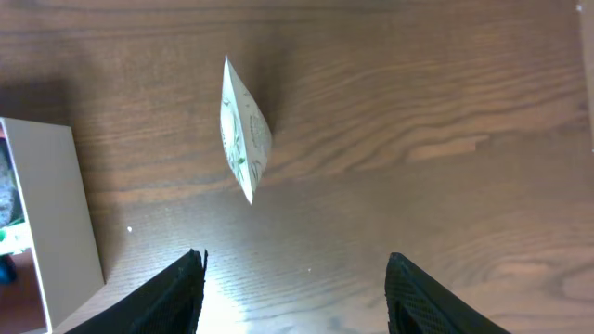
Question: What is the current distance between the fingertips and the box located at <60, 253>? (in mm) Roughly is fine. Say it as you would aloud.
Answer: two hundred ninety millimetres

